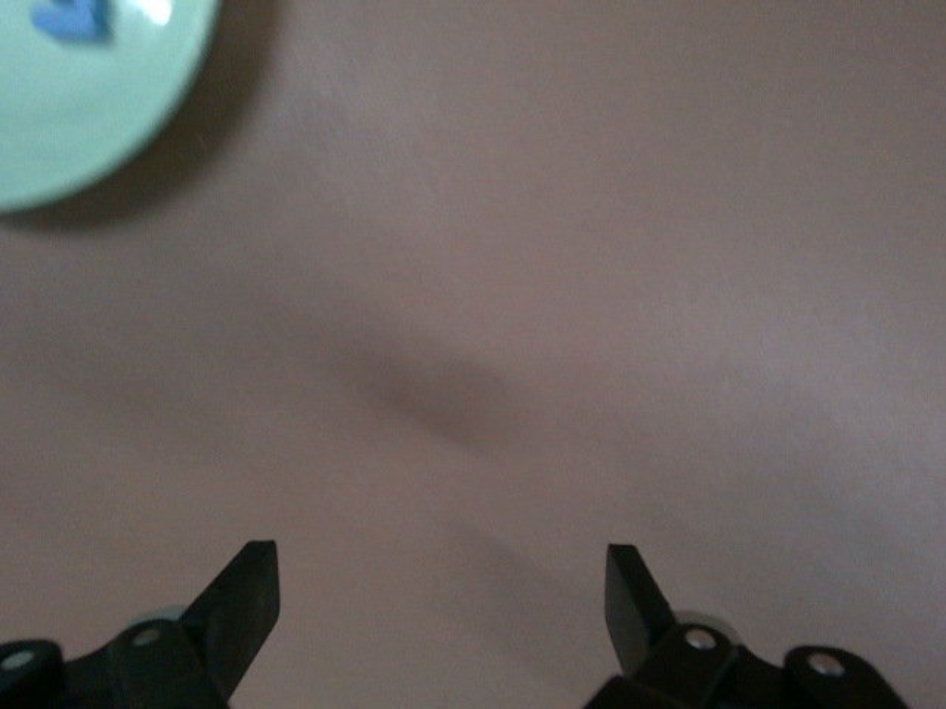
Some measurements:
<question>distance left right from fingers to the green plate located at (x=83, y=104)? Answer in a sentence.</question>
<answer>The TCP must translate sideways to align with the green plate located at (x=83, y=104), by 0.14 m to the left.</answer>
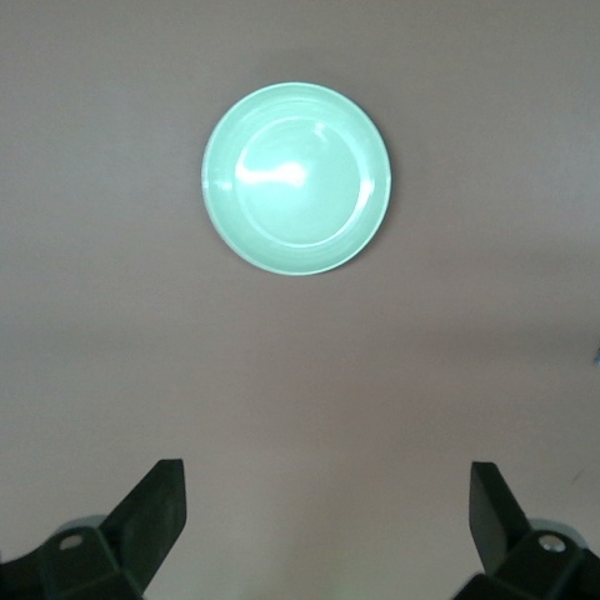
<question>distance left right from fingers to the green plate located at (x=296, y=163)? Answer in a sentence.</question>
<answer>The TCP must translate sideways to align with the green plate located at (x=296, y=163), by 0.06 m to the left.</answer>
